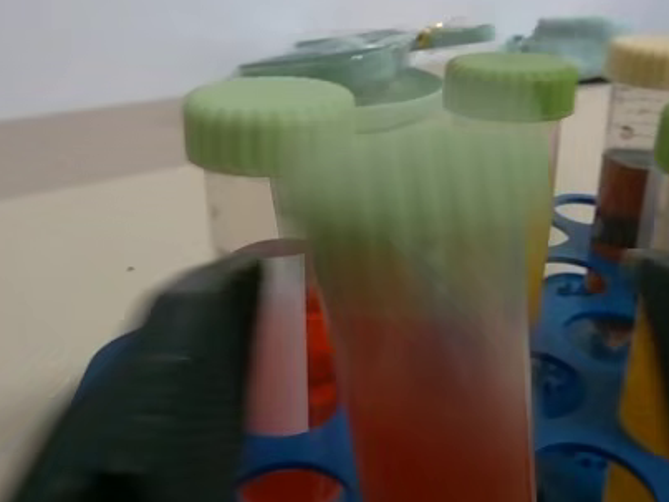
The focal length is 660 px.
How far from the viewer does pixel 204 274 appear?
94mm

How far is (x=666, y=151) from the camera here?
12.2 centimetres

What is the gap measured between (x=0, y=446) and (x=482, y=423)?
6.66 inches

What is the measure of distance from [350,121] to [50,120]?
487mm

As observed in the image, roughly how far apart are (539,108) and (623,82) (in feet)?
0.190

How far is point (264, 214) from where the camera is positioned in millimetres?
137

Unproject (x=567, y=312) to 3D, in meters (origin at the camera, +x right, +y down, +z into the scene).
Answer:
(0.070, 0.018, 0.192)

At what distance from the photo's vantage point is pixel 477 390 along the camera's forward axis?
91mm

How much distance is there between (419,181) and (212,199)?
7.6 centimetres

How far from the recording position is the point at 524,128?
0.166 metres

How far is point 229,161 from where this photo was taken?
5.23 inches

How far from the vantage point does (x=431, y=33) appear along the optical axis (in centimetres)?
53.9

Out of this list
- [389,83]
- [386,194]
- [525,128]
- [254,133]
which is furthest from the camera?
[389,83]

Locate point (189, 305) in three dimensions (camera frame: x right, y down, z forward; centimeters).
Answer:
(-1.8, 0.7, 8.4)

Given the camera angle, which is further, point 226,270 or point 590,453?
point 590,453

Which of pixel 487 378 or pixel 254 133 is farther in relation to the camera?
pixel 254 133

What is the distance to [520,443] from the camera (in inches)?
3.90

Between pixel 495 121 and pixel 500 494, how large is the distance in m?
0.100

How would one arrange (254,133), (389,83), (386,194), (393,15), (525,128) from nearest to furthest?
(386,194)
(254,133)
(525,128)
(389,83)
(393,15)

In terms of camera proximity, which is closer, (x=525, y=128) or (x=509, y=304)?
(x=509, y=304)

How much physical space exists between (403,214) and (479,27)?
508 millimetres

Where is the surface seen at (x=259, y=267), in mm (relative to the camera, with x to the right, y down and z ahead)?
(-11, 2, 101)

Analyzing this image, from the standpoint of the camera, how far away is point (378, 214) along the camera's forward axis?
7.8 centimetres
